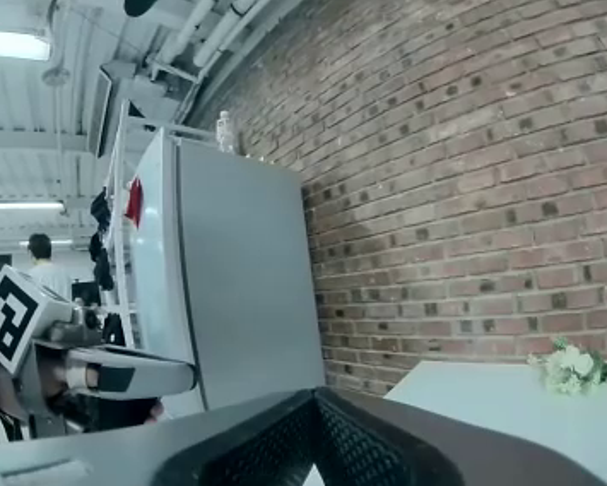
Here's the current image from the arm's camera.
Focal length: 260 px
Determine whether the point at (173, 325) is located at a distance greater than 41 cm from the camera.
Yes.
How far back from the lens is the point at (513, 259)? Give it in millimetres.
560 mm.
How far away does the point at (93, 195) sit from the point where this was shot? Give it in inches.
134.7 in.
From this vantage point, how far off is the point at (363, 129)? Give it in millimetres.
899 mm.
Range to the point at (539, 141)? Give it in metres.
0.505 m.
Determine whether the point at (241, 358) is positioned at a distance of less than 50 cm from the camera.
No.
